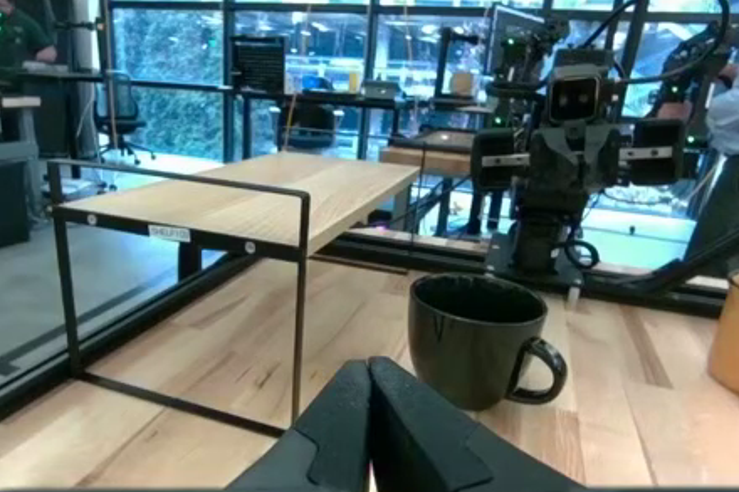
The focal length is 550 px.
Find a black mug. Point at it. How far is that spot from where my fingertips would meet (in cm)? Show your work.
Where the fingertips would meet: pixel (364, 383), depth ≈ 11.0 cm
Black mug: pixel (461, 358), depth ≈ 41.8 cm
Ahead = object depth − fingertip depth = 41.8 − 11.0 = 30.8 cm
Right of the fingertips ≈ 10.2 cm
Down from the fingertips ≈ 3.5 cm
Distance = √(ahead² + right² + down²) = √(30.8² + 10.2² + 3.5²) = 32.6 cm
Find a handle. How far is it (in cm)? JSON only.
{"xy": [538, 348], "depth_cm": 41.7}
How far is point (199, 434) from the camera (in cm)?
39.9
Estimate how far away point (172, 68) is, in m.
4.123
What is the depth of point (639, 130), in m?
0.515
